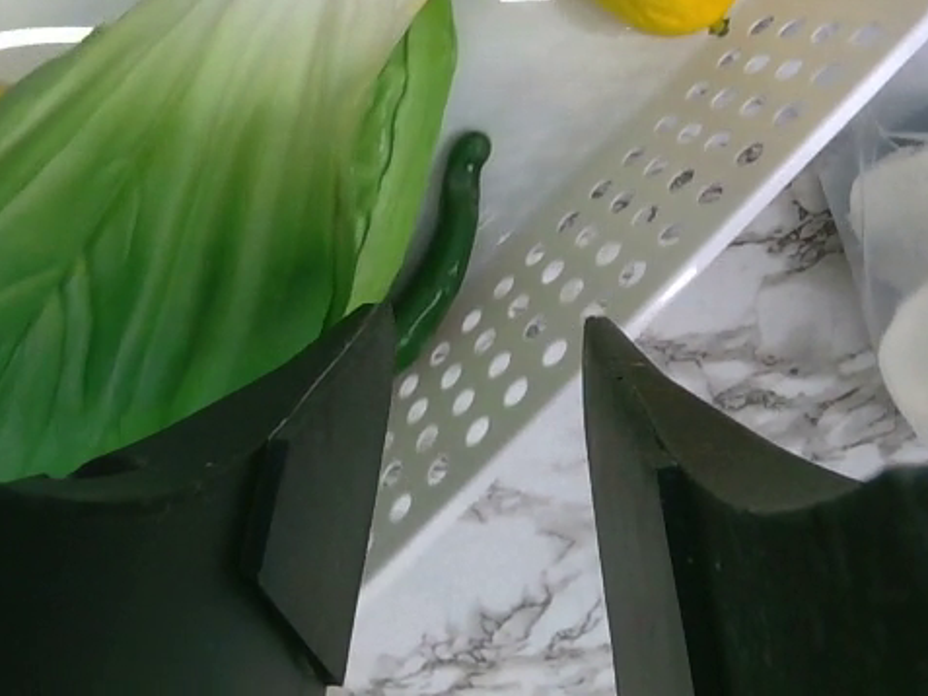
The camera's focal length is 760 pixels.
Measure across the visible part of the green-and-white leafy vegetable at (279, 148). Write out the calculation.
Actual span: about 8.1 cm
Edges: (134, 10), (399, 262)
Span in the image = sqrt((399 - 134)^2 + (262 - 10)^2) = 366 px
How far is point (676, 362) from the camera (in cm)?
30.3
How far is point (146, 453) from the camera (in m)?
0.079
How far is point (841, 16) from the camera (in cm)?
21.3
